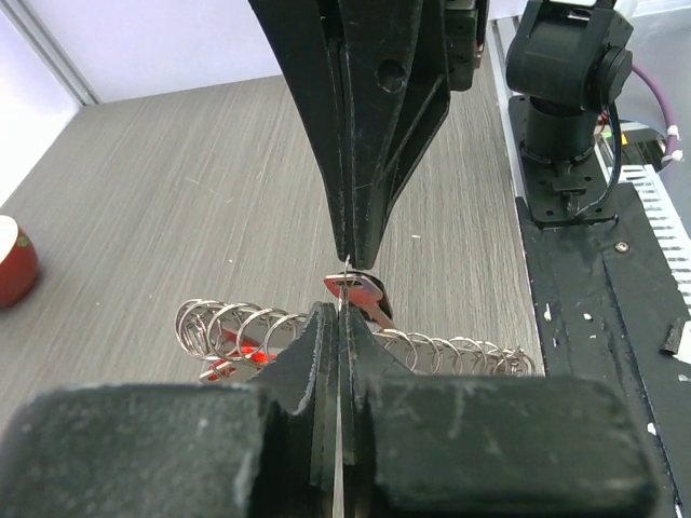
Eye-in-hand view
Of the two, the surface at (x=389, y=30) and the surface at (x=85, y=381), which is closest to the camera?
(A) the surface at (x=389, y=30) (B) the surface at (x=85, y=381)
(A)
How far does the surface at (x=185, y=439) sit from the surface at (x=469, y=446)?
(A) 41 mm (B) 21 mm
(B)
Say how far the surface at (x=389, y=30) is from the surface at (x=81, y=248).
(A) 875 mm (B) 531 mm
(B)
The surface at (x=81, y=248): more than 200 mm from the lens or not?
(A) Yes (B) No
(A)
